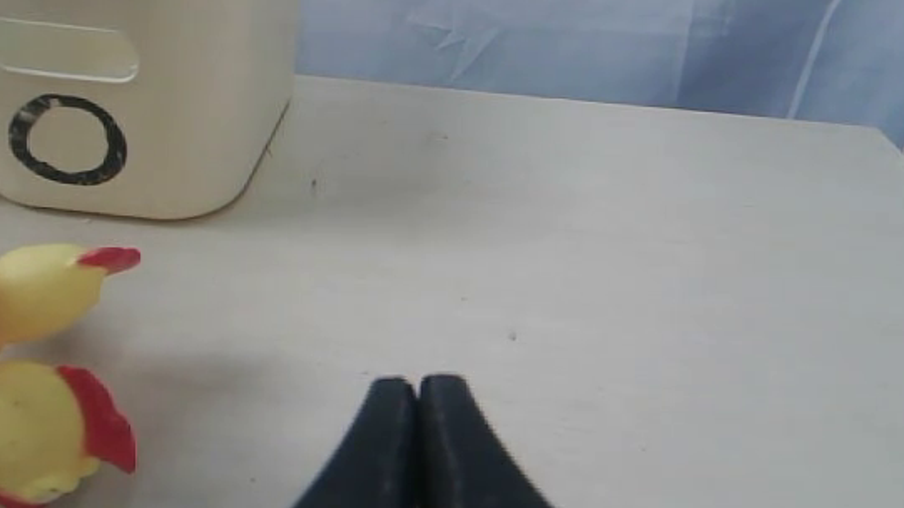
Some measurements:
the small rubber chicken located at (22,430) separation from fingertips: 22.9 cm
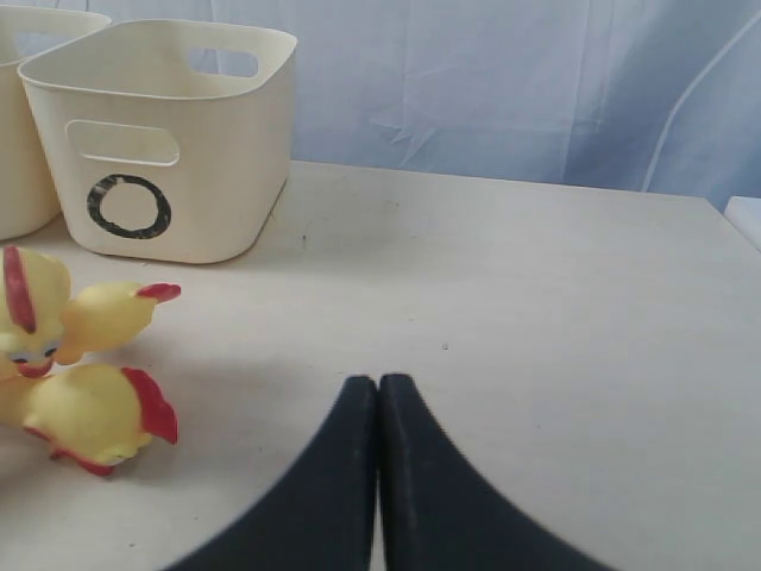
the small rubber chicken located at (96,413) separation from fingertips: 22.8 cm
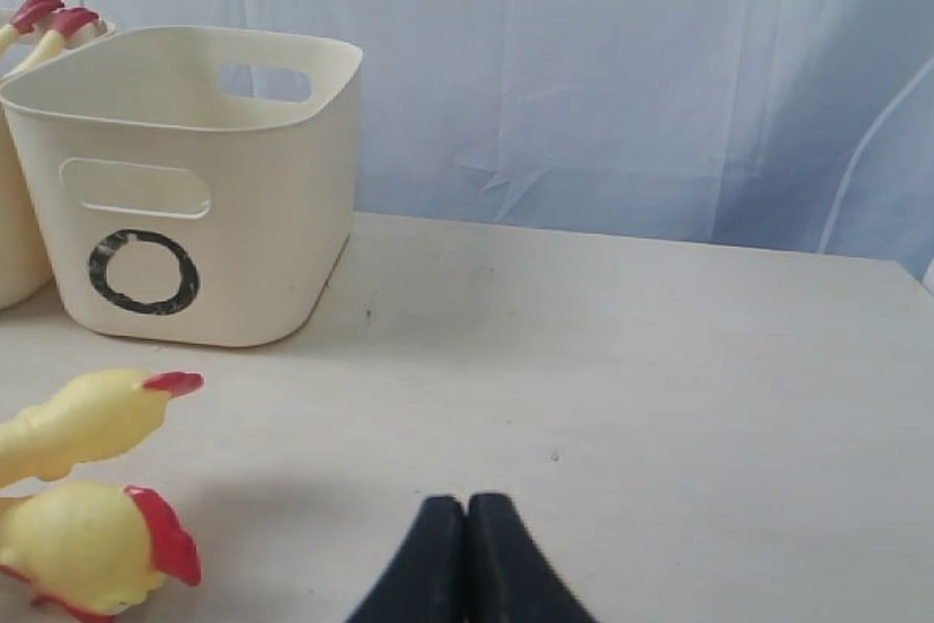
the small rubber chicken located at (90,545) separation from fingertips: 22.9 cm
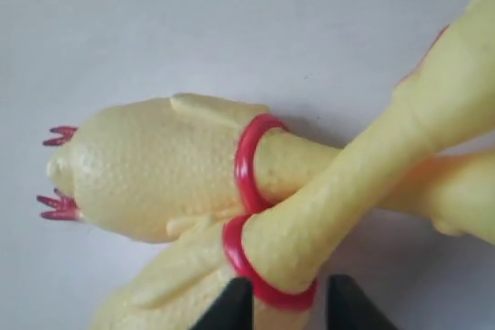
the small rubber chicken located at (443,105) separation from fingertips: 8.9 cm
